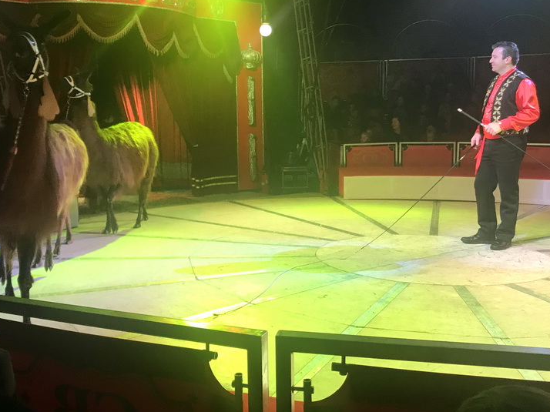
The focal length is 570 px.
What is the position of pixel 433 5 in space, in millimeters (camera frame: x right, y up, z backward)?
(4316, 5469, -15710)

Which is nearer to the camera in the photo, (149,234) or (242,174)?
(149,234)

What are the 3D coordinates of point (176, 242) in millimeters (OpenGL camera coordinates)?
(-1190, -438, -6909)

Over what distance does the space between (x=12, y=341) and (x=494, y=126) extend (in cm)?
522

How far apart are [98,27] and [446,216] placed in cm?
638

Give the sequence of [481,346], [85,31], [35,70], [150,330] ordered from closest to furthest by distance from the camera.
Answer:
[481,346], [150,330], [35,70], [85,31]

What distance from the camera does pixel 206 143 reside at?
11.2 meters

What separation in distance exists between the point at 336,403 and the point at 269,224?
6468 millimetres

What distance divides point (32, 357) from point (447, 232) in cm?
613

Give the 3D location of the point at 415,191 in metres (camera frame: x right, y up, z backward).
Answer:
(2.48, 0.26, -10.19)

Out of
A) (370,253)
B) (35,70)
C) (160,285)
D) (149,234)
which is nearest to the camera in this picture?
(35,70)

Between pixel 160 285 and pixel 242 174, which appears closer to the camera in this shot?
pixel 160 285

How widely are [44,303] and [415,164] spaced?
10.1m

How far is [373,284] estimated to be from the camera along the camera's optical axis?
502cm

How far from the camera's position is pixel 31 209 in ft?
13.0

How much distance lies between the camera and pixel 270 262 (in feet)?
19.2

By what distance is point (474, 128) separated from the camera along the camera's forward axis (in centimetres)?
1442

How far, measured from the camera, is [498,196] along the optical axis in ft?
31.4

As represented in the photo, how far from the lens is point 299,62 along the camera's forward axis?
458 inches

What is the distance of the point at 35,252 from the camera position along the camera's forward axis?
4.35 m

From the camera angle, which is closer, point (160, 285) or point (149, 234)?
point (160, 285)

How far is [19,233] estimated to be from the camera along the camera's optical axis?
3.97 meters

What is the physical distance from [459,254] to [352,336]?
193 inches
